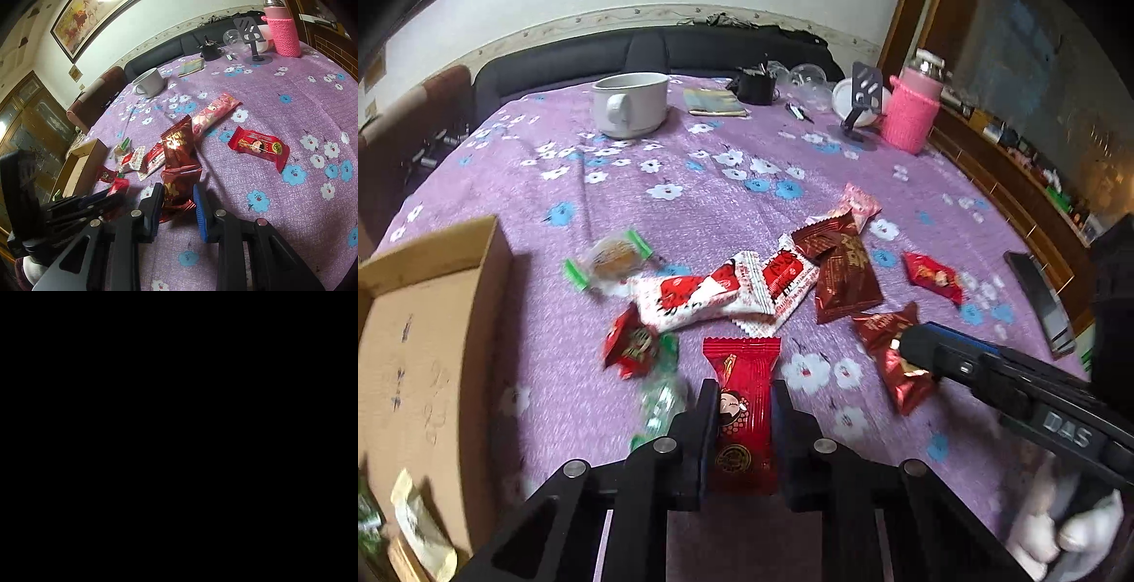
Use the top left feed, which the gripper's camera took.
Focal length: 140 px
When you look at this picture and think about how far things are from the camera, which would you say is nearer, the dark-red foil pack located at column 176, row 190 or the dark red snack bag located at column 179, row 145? The dark-red foil pack.
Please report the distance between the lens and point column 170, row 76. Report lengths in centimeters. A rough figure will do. 39 cm.
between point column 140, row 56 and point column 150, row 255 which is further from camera Point column 140, row 56.
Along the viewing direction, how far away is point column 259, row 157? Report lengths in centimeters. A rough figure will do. 13 cm.
